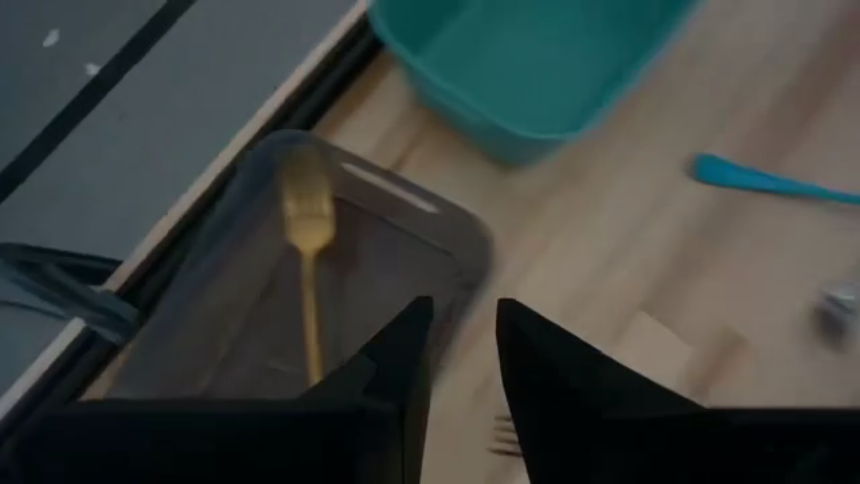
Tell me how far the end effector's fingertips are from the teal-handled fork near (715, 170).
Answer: About 267 millimetres
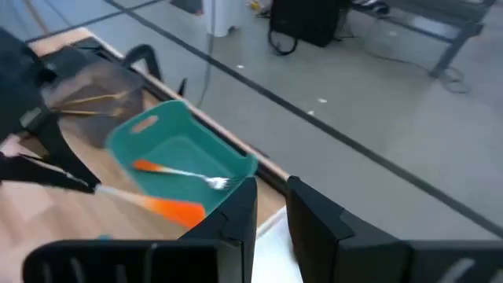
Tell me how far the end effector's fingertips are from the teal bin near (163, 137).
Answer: About 387 millimetres
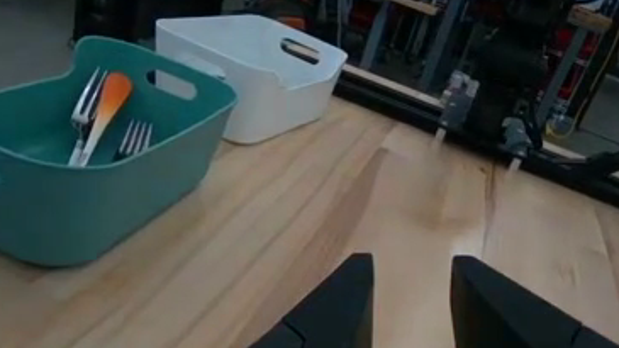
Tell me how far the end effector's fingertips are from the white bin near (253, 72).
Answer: About 426 millimetres
